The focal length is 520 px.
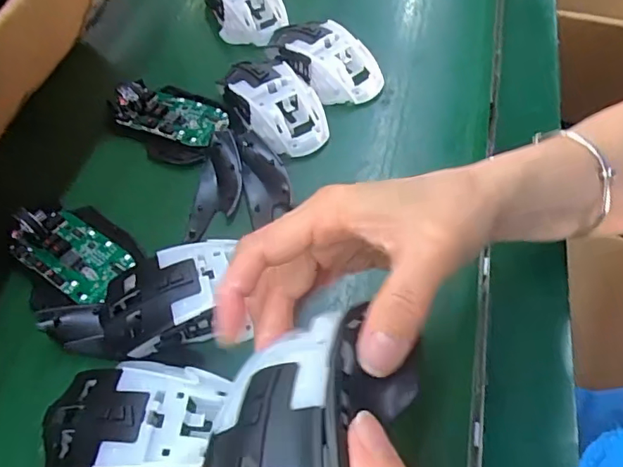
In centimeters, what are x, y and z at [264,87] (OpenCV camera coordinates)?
(-3.6, -11.2, 40.4)

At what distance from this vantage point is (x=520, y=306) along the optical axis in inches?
12.50

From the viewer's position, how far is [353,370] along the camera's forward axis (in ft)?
0.650

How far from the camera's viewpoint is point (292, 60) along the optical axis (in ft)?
1.472

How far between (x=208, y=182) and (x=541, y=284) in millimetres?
238

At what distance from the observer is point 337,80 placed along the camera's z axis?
427 mm

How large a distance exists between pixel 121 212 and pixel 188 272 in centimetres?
10.8

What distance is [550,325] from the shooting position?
0.309 m

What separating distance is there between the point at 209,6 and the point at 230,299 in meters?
0.386

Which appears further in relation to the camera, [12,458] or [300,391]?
[12,458]

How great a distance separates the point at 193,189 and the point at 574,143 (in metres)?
0.254

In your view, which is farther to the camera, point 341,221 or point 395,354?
point 341,221

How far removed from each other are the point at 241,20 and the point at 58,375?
34.3 cm

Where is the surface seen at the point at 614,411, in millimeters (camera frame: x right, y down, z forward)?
(231, 135, 400)

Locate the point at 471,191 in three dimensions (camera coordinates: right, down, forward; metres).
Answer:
(0.069, -0.018, 0.225)

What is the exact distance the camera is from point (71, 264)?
0.352 metres

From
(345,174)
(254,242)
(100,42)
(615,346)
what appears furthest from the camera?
(100,42)

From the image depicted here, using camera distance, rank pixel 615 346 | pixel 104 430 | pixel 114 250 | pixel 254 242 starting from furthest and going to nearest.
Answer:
pixel 615 346
pixel 114 250
pixel 104 430
pixel 254 242

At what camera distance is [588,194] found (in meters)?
0.280

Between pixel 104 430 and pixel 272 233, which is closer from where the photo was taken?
pixel 272 233

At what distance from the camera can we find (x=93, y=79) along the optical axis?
520 mm

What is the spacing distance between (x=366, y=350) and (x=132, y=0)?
1.947 feet

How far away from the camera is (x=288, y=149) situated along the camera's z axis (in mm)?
404
